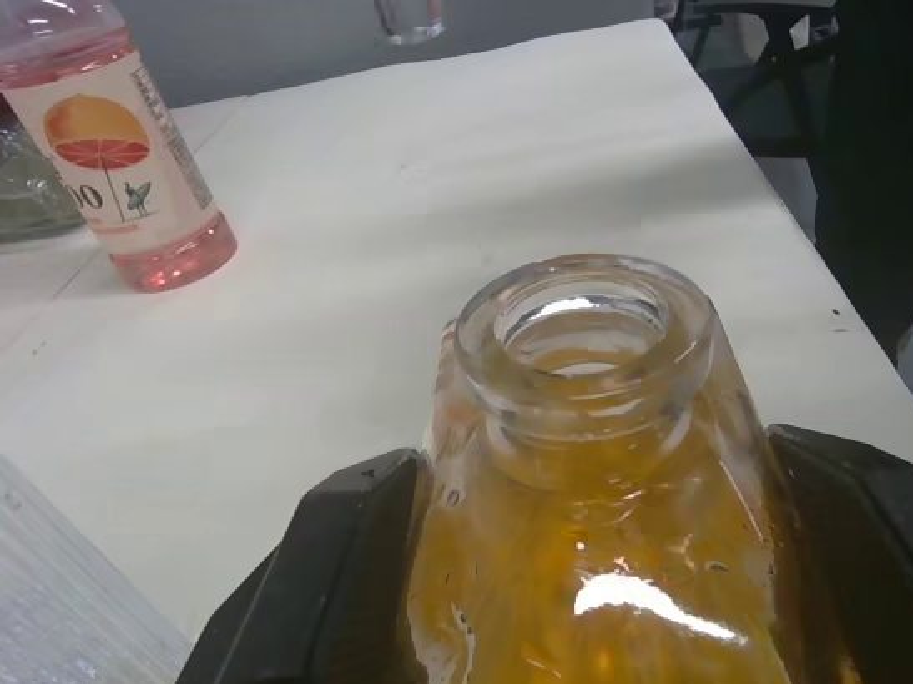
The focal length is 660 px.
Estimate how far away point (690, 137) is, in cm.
39.3
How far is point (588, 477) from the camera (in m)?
0.08
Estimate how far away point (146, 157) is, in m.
0.31
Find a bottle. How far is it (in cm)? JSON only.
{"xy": [75, 82], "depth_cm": 28.6}
